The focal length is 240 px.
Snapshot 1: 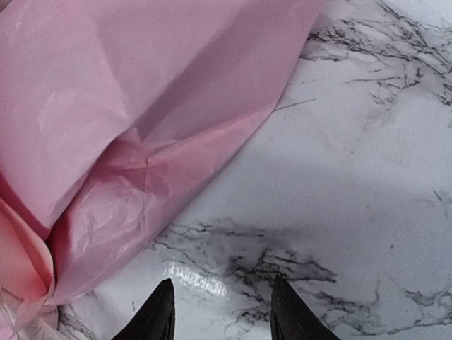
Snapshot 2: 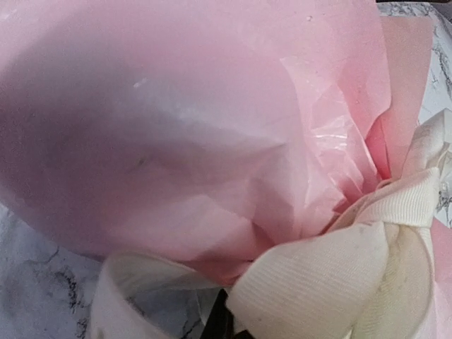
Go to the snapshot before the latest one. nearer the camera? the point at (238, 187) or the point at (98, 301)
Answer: The point at (238, 187).
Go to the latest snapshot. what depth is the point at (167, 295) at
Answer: 9.8cm.
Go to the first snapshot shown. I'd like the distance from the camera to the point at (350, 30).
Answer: 10.4cm.
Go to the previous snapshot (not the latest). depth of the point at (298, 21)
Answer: 11.2cm.
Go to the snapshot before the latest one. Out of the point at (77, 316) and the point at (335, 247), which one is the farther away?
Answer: The point at (77, 316).
